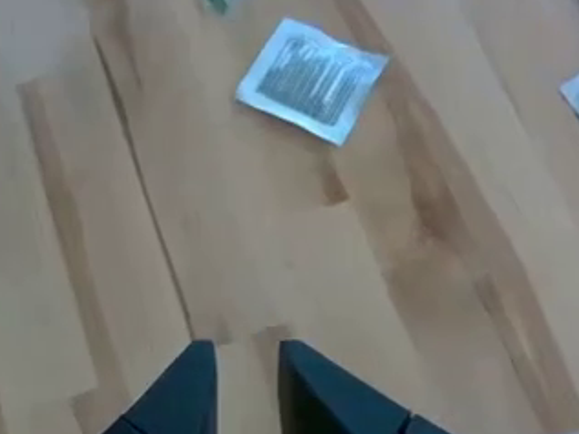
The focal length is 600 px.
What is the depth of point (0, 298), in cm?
26.9
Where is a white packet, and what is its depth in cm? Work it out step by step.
Location: (309, 77)
Edges: (260, 55), (363, 102)
Apparent size = √((363 - 260)² + (102 - 55)²) = 113 px
Actual size ≈ 5.5 cm
Distance from the camera = focal length × actual size / apparent size = 600 × 5.5 / 113 = 29.2 cm
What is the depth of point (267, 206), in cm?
27.1
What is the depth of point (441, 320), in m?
0.254
